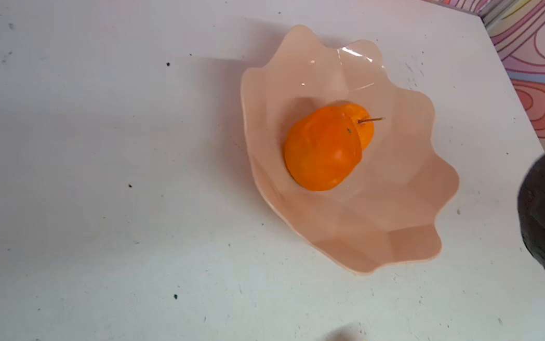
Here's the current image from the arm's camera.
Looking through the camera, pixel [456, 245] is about 421 millimeters away.
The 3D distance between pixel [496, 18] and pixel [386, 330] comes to 743 millimeters.
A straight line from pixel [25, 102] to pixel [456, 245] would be 466 millimeters long.
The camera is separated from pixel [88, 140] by 318 millimeters.
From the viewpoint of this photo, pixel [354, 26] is 516 millimeters away.
